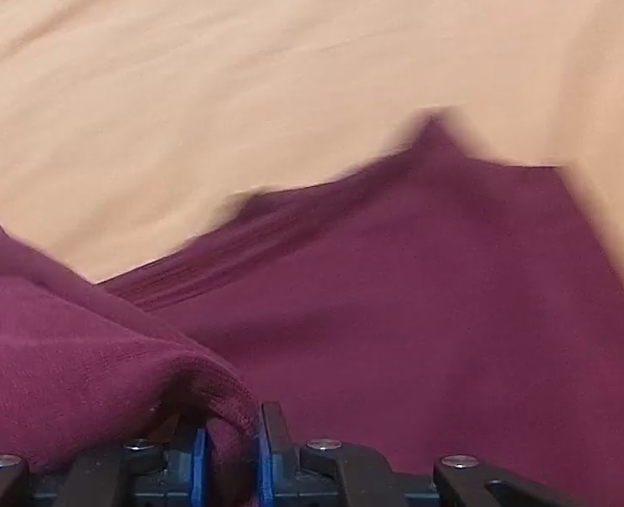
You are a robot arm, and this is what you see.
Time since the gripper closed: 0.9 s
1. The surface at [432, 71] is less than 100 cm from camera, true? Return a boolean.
True
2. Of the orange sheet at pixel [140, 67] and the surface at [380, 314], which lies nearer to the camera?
The surface at [380, 314]
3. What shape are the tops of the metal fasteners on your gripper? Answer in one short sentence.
They are round.
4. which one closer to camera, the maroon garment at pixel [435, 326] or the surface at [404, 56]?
The maroon garment at pixel [435, 326]
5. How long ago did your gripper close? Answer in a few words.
0.9 s ago
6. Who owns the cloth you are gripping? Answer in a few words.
Can't tell from the photo.
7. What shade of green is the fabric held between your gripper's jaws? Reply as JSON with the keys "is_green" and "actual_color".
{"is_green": false, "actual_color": "maroon"}
